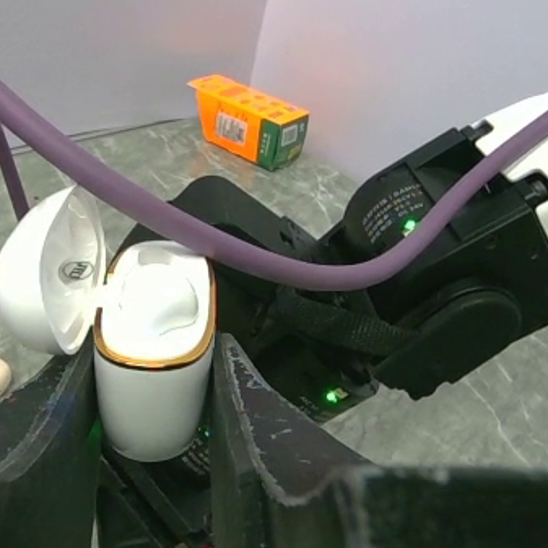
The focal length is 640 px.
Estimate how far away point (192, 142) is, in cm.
88.9
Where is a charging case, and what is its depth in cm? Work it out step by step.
Position in the image: (150, 304)
Edge pixels: (31, 210), (203, 402)
Size in pixels = √((203 - 31)² + (402 - 210)²) = 258 px
Actual size ≈ 5.1 cm
Depth = focal length · actual size / size in pixels = 640 · 5.1 / 258 = 12.7 cm
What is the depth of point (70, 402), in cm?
9.9
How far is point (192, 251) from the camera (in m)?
0.14
